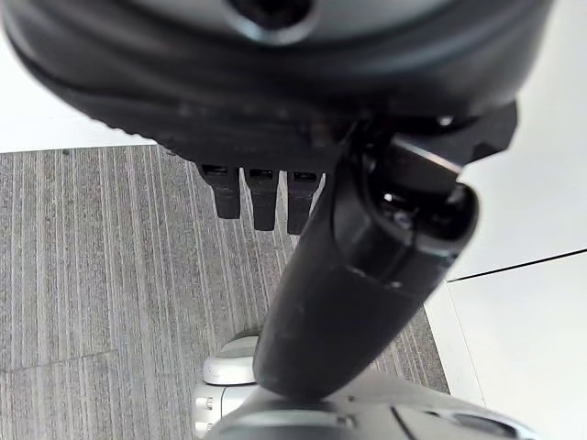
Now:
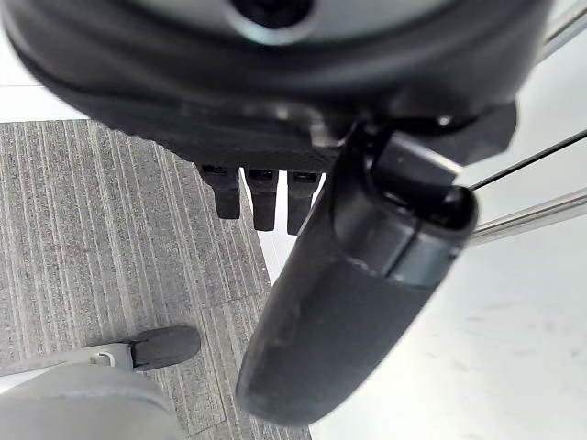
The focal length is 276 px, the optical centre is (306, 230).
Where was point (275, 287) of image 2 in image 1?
on the gripper
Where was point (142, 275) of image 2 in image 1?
hidden
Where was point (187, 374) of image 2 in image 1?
hidden
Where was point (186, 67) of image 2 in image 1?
on the gripper
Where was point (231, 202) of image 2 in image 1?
on the gripper
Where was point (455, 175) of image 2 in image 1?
on the gripper
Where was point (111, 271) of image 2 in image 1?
hidden
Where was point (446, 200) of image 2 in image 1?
on the gripper
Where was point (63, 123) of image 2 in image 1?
hidden
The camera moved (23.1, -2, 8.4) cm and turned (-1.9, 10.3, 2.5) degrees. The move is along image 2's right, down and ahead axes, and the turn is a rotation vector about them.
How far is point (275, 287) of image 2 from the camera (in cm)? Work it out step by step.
Match in image 1: it moves with the camera, so can't triangulate
Estimated depth ~ 7.8 cm
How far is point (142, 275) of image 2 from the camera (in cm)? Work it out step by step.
Match in image 1: hidden, so can't triangulate
Estimated depth ~ 55.6 cm
